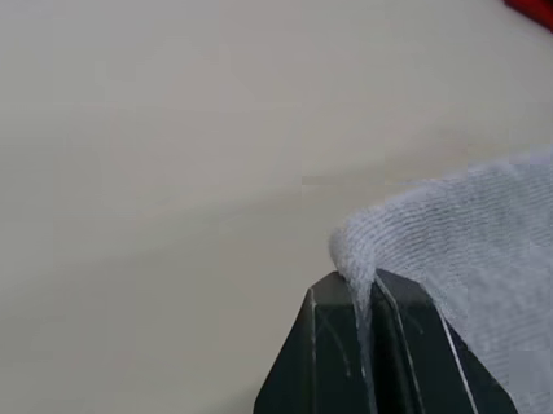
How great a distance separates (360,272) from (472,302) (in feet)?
0.093

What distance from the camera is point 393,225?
98mm

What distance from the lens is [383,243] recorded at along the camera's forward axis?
0.313 ft

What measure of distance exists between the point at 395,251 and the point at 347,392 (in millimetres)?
42

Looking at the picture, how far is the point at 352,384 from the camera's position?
6.0 centimetres

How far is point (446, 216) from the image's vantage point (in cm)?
10.4

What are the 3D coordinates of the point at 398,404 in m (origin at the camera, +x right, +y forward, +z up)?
(0.015, 0.062, -0.025)

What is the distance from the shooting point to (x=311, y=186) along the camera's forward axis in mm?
183

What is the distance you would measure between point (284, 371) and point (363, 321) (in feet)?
0.056

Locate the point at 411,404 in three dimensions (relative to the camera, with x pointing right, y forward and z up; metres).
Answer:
(0.016, 0.059, -0.024)

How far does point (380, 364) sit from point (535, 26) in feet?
0.893

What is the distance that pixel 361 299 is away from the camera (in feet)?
0.262

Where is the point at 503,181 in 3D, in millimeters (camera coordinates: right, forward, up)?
(50, 111, 6)

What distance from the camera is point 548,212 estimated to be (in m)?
0.113

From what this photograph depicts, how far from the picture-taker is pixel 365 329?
3.03 inches

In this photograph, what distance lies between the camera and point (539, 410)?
0.087 meters
